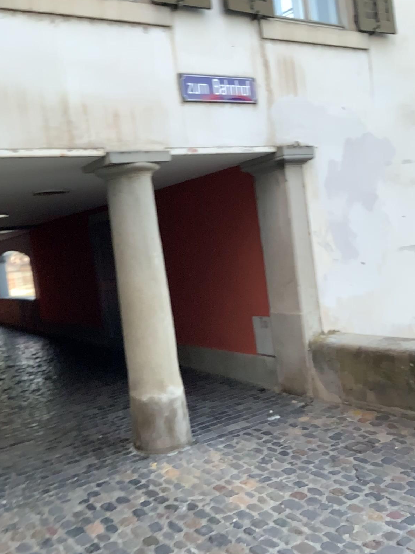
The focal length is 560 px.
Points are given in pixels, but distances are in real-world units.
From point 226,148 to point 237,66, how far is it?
720 millimetres

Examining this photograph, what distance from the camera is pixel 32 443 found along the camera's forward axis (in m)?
4.66

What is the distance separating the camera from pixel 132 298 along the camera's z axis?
4135mm

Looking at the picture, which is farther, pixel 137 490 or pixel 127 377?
pixel 127 377

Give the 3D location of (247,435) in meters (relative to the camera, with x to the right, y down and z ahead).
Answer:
(0.31, 1.21, 4.34)

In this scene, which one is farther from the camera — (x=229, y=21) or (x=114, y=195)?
(x=229, y=21)

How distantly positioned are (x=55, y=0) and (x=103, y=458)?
127 inches

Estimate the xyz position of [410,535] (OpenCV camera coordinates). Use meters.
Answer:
(0.99, 1.26, 2.76)

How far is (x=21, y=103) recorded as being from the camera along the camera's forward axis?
365cm

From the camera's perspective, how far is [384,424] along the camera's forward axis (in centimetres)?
422

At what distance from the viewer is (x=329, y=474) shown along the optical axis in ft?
11.5

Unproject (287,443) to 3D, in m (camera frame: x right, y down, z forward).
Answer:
(0.58, 1.20, 4.10)

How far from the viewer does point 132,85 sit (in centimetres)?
412

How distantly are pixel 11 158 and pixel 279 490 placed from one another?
105 inches

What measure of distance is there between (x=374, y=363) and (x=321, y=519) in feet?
5.80

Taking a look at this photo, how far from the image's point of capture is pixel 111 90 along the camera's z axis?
13.2 ft

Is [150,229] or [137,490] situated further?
[150,229]

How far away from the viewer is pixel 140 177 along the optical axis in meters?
4.15

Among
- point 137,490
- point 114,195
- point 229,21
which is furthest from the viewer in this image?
point 229,21

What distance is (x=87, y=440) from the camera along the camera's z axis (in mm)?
4555

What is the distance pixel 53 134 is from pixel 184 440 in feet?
7.86

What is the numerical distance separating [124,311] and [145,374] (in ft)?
1.64

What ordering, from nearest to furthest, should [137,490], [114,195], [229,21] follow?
[137,490]
[114,195]
[229,21]
